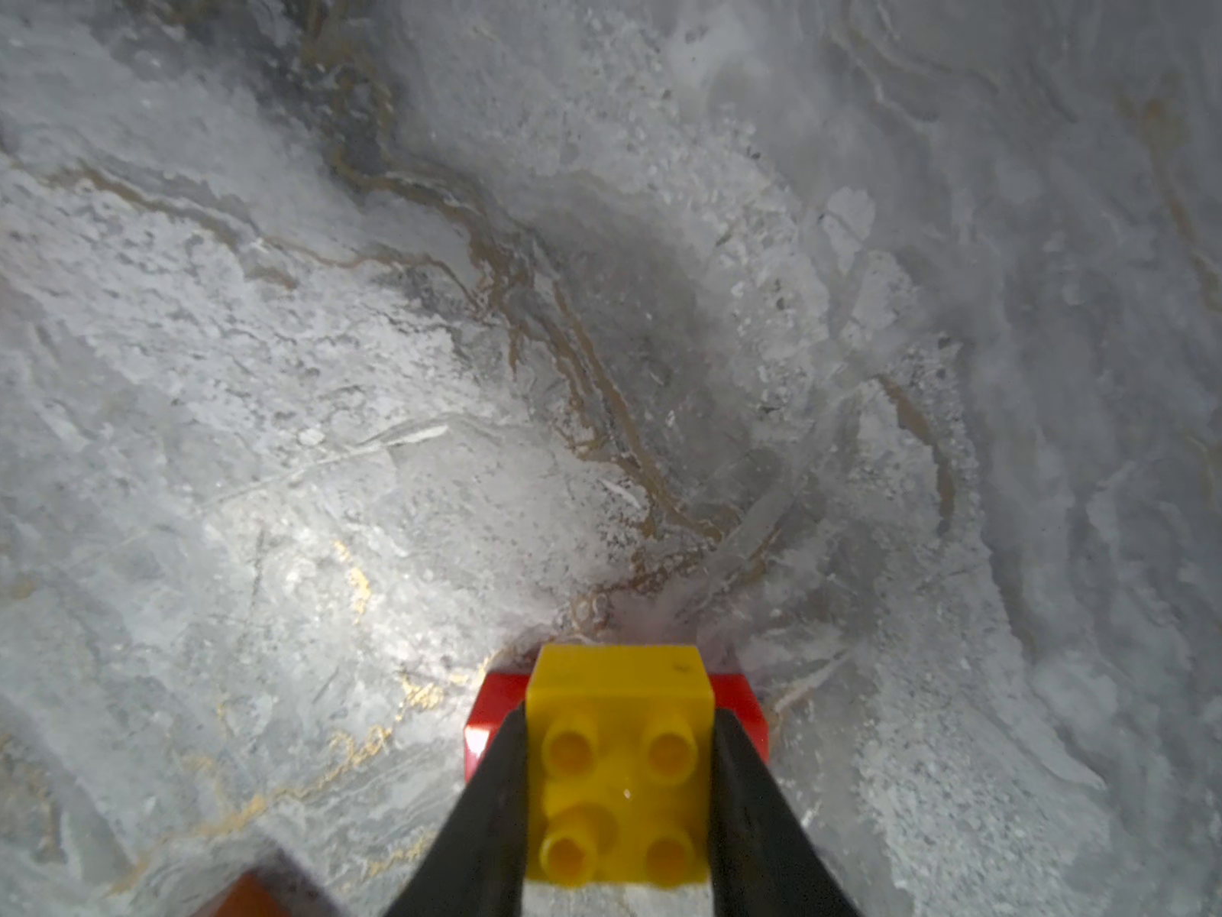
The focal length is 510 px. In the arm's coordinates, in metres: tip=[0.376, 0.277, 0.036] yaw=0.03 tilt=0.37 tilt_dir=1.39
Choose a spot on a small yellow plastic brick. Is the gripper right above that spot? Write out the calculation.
Small yellow plastic brick: pixel (619, 704)
Where the gripper would land: (628, 741)
Offset right in the image ≈ -0.003 m
Offset up in the image ≈ 0.012 m
Image right, in the arm's axes = (cos(yaw), sin(yaw)) = (cos(0.03), sin(0.03)) = (1.000, 0.030)
Image up, in the arm's axes = (-sin(yaw), cos(yaw)) = (-0.030, 1.000)
Move = offset right × image right + offset up × image up = -0.003 × (1.000, 0.030) + 0.012 × (-0.030, 1.000) = (-0.003, 0.012) m
Target = tip + move = (0.376, 0.277) + (-0.003, 0.012) = (0.373, 0.289) m
Length of the move = √((-0.003)² + 0.012²) = 0.012 m
Lined up (within 0.02 m)? 0.012 < 0.02, so yes
